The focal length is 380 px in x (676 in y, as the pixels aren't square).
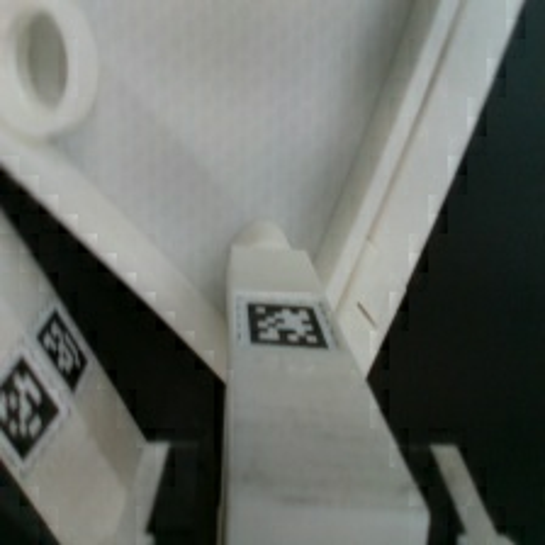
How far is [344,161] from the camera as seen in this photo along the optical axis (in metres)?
0.184

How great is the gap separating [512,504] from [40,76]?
27.9cm

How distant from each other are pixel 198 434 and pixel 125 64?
105 millimetres

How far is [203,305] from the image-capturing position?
0.587ft

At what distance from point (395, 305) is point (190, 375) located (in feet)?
0.328

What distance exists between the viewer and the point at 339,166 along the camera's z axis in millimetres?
184

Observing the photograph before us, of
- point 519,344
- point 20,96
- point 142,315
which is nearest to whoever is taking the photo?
point 20,96

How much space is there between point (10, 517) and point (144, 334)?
8.5 centimetres

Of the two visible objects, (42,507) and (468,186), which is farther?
(468,186)

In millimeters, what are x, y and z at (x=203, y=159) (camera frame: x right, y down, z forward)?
(-33, -28, 175)

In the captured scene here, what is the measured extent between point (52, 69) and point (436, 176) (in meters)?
0.164

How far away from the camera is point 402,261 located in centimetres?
16.7

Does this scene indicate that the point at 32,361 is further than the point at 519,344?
No

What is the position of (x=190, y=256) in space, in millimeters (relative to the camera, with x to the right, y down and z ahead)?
(-40, -3, 181)

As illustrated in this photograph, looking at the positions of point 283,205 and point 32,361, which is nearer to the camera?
point 32,361

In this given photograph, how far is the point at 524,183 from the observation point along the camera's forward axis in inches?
7.93

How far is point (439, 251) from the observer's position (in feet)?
0.656

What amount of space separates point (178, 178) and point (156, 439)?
0.076m

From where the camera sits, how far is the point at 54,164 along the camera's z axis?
0.514ft

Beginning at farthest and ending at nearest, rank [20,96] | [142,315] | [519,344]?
[519,344], [142,315], [20,96]

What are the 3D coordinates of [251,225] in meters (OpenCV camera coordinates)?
(-0.012, -0.012, 0.183)

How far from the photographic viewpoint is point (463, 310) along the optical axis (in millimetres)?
207

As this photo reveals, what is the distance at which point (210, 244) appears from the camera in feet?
0.596
